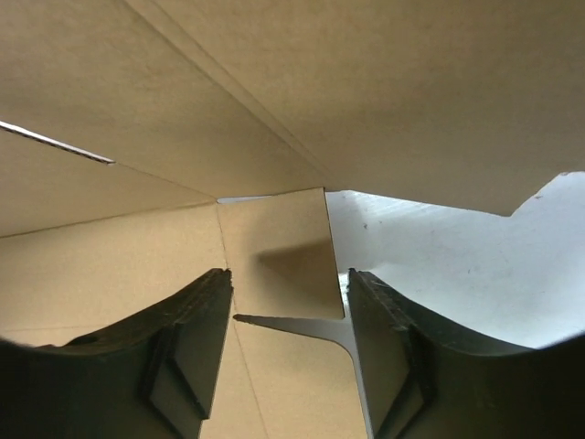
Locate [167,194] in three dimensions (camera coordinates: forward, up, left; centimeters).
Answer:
(16.4, 1.1, 5.6)

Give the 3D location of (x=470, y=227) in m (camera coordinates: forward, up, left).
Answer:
(0.148, -0.004, -0.074)

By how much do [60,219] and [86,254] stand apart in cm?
2.8

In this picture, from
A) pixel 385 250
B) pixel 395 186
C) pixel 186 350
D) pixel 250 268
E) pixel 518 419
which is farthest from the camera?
pixel 250 268

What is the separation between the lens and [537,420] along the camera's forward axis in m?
0.04

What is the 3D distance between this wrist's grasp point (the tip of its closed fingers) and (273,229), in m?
0.03

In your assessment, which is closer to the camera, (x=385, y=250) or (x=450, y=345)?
(x=450, y=345)

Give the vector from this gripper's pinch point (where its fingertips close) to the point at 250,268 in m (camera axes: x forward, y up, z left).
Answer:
(0.035, -0.007, 0.017)

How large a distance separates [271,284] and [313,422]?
7.9 cm

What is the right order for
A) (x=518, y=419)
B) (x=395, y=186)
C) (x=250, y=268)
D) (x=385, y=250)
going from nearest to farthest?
(x=518, y=419) < (x=395, y=186) < (x=385, y=250) < (x=250, y=268)

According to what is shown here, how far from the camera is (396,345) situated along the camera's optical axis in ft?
0.29

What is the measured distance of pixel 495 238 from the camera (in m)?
0.15

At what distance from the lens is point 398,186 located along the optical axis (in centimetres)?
13.6

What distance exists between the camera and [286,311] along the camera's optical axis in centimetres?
18.2

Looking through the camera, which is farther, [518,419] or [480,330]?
[480,330]

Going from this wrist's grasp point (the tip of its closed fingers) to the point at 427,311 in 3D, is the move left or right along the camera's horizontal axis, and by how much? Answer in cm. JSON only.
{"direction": "right", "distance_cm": 3.9}

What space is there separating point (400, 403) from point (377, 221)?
0.09m

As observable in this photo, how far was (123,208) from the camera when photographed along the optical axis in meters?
0.19

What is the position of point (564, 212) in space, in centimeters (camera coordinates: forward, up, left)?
(13.5, 0.2, -10.4)

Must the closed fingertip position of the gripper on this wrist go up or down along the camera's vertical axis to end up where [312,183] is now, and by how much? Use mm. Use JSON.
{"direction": "up", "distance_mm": 33}

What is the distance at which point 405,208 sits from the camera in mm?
156

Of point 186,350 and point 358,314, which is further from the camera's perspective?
point 358,314

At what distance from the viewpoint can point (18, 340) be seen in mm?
253

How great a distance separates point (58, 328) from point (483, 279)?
0.25 meters

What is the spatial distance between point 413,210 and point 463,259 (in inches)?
1.15

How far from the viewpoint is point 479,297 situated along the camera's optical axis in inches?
6.03

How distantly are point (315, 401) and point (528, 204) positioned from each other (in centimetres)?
13.8
